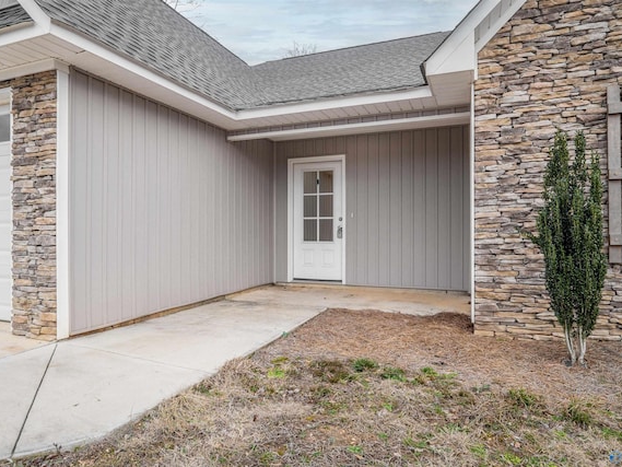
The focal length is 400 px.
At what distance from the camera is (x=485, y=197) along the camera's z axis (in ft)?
13.0

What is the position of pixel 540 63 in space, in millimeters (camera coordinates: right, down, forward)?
(2151, -1588, 3797)

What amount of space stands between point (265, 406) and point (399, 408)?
815 mm

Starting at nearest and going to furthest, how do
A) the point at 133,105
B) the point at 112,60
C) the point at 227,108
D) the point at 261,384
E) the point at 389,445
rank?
the point at 389,445, the point at 261,384, the point at 112,60, the point at 133,105, the point at 227,108

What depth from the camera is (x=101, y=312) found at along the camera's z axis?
403 cm

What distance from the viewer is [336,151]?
704 cm

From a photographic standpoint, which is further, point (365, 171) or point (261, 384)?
point (365, 171)

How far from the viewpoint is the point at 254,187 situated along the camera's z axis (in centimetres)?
687

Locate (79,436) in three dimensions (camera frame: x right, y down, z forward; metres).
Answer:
(-1.19, 1.04, 2.04)

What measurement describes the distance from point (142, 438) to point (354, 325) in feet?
8.95

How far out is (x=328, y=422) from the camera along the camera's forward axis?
2.25 m

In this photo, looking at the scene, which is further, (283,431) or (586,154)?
(586,154)

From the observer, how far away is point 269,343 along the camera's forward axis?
12.2 ft

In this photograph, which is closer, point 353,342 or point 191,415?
point 191,415

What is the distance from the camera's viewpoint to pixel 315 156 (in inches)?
282

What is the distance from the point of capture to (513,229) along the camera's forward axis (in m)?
3.86

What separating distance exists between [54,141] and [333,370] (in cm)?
320

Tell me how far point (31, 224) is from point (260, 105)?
3.09 meters

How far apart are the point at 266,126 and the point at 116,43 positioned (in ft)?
8.01

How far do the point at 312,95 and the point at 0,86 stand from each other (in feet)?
11.5

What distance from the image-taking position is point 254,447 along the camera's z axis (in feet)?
6.55

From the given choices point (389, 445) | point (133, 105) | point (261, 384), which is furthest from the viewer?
point (133, 105)

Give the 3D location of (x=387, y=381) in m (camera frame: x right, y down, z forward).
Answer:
(0.54, 1.04, 2.82)
